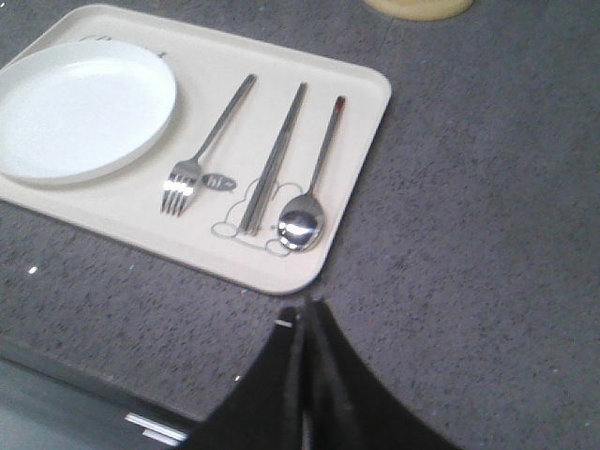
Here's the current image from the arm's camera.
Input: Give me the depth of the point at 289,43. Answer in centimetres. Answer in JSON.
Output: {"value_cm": 52.3}
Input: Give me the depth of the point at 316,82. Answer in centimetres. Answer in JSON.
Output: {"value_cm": 48.2}
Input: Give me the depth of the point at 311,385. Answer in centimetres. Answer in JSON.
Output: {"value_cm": 8.8}
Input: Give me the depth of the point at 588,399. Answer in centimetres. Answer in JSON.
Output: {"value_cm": 29.6}
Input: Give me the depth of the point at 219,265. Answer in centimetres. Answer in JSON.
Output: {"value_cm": 35.0}
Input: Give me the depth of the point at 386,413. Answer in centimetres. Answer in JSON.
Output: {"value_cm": 6.8}
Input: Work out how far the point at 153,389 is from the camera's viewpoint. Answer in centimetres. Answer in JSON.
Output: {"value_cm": 29.9}
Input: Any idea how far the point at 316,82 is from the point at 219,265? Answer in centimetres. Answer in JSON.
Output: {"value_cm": 23.4}
